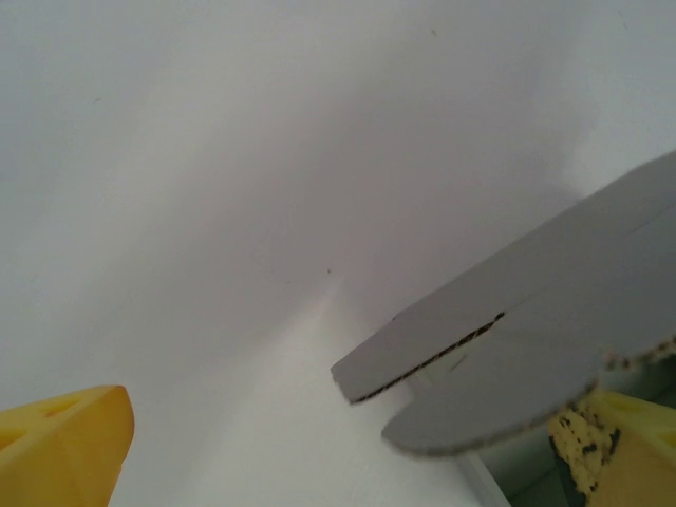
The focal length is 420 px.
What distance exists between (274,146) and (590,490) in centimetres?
22.8

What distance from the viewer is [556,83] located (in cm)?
27.4

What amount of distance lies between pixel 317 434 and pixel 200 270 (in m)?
0.11

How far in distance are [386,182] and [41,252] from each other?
0.21 m

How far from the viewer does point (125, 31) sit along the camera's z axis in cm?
28.1

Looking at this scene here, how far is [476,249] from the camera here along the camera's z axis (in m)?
0.24

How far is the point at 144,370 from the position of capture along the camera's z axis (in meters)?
0.22

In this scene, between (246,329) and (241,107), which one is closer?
(246,329)

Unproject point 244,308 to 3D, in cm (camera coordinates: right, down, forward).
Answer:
(-5.0, 3.1, 23.0)

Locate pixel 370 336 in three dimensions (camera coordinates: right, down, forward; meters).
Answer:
(0.019, 0.045, 0.224)

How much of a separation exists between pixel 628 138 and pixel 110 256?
0.33m

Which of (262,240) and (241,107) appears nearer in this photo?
(262,240)

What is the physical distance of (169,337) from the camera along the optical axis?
0.23m

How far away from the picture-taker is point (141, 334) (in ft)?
0.74

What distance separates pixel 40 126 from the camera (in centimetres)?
26.0

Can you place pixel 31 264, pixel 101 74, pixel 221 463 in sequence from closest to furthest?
pixel 221 463 < pixel 31 264 < pixel 101 74

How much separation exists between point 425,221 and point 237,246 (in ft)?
0.36

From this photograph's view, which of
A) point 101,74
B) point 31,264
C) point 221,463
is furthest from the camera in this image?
point 101,74

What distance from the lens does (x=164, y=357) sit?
223mm

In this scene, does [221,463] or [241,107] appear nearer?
[221,463]

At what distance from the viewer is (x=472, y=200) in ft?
0.82

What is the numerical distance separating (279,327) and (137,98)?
175 mm

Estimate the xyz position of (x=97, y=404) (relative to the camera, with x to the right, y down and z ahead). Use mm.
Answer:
(-49, 31, 84)
